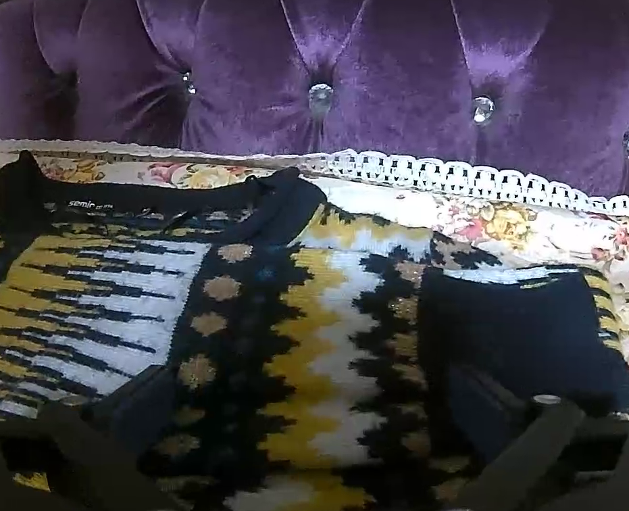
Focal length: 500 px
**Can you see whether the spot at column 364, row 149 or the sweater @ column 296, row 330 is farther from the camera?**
spot at column 364, row 149

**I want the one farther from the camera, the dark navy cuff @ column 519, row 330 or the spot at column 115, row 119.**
spot at column 115, row 119

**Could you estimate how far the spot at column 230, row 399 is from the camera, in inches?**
5.3

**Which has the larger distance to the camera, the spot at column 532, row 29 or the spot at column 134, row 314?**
spot at column 532, row 29

